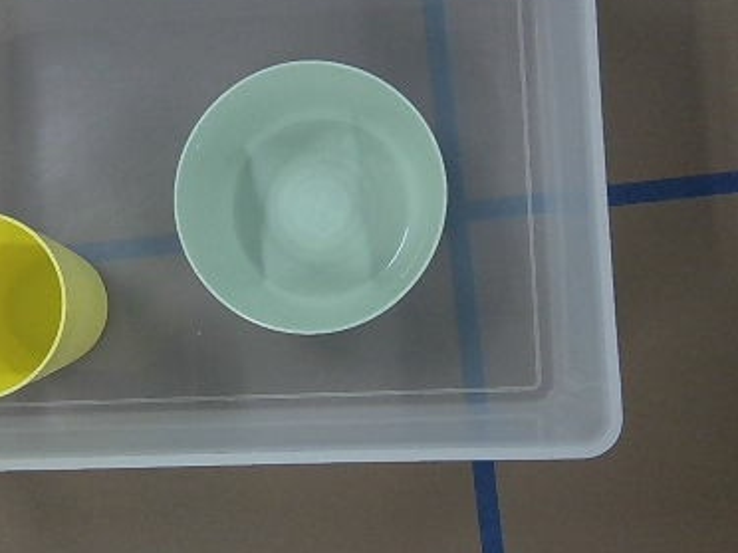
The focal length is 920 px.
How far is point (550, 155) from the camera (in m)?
0.41
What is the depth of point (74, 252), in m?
0.43
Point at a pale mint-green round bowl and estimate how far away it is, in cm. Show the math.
Pixel: (312, 175)
Opposite edges: (310, 62), (310, 333)
Apparent size = 333 - 62 = 271 px
Real size ~ 12.1 cm
Depth = focal length * real size / apparent size = 920 * 12.1 / 271 = 41.1 cm
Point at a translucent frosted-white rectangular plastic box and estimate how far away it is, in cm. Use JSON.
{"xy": [16, 32], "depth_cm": 46.8}
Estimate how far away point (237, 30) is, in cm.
45.7
